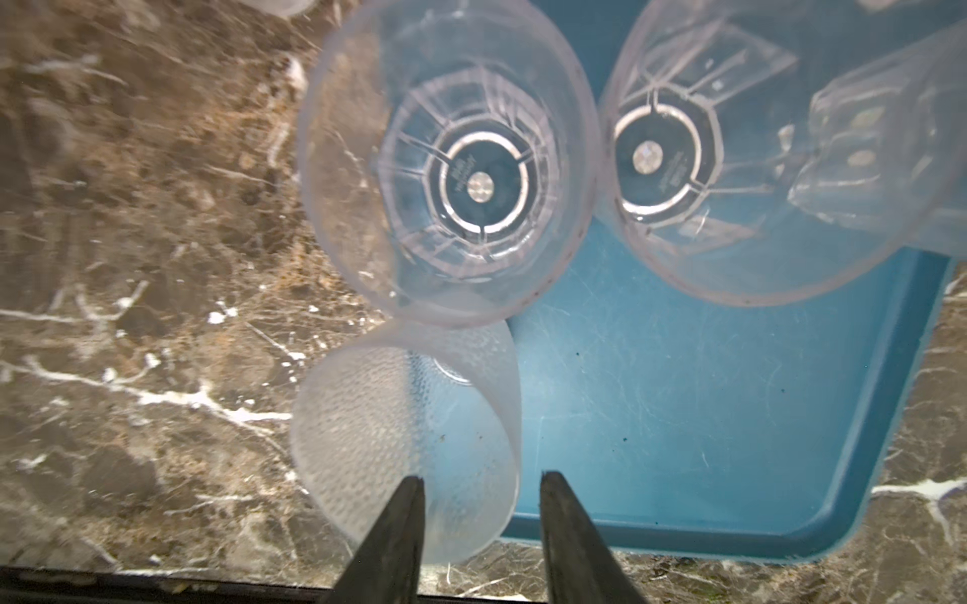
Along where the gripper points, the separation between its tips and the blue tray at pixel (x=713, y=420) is 9 centimeters.
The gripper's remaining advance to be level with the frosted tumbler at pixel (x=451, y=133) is 12 centimeters.
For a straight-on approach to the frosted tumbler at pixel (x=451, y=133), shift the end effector 2 centimeters to the left and 8 centimeters up.
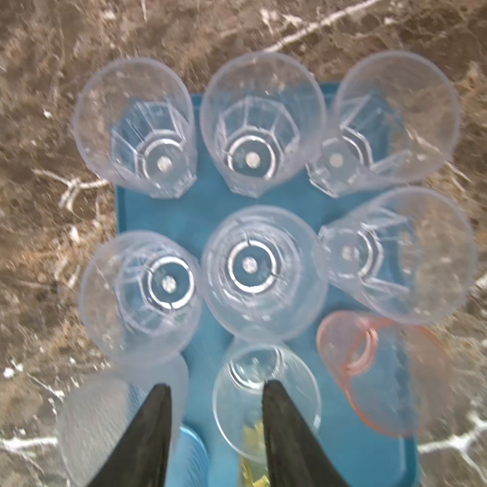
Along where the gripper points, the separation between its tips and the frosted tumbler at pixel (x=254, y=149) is 22 centimeters.
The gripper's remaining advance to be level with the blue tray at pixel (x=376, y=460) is 9 centimeters.
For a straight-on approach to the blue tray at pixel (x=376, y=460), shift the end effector 15 centimeters to the right and 21 centimeters down.
